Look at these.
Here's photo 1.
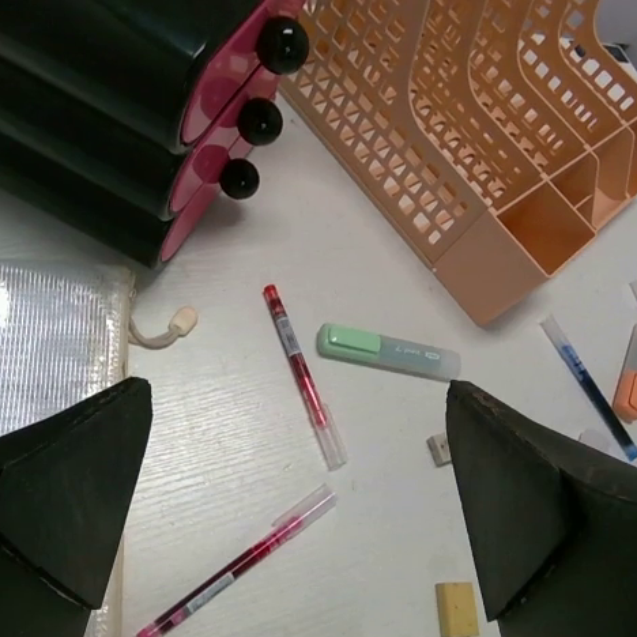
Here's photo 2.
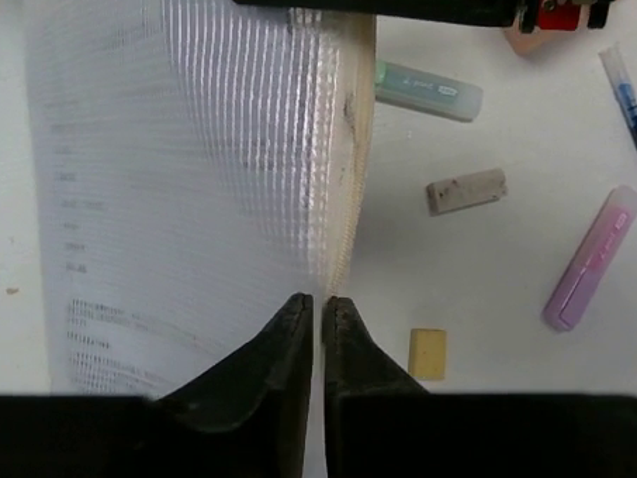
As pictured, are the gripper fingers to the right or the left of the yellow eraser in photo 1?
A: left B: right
A: left
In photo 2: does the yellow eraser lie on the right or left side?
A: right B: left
A: right
